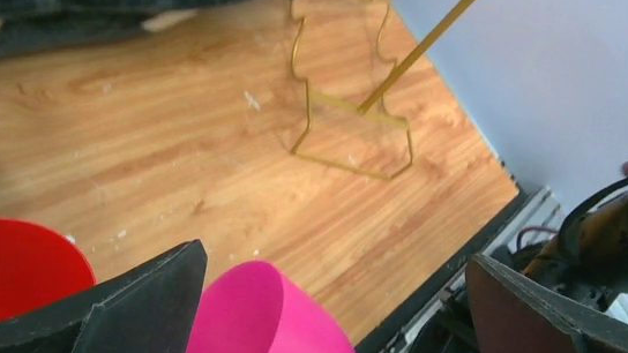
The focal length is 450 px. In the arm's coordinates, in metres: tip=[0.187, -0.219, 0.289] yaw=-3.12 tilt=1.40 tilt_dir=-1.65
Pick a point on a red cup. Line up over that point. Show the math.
Red cup: pixel (12, 269)
Spot straight below the gripper: (224, 325)
Gap right in the picture ≈ -0.106 m
Gap up in the picture ≈ 0.023 m
Picture right, in the arm's axes = (cos(yaw), sin(yaw)) = (cos(-3.12), sin(-3.12)) = (-1.000, -0.022)
Picture up, in the arm's axes = (-sin(yaw), cos(yaw)) = (0.022, -1.000)
Move = gap right · picture right + gap up · picture up = -0.106 · (-1.000, -0.022) + 0.023 · (0.022, -1.000) = (0.107, -0.021) m
Goal = tip + move = (0.187, -0.219) + (0.107, -0.021) = (0.294, -0.240) m
Distance to move = √(0.107² + (-0.021)²) = 0.109 m
Lined up before moving (within 0.02 m)? 0.109 ≥ 0.02, so no
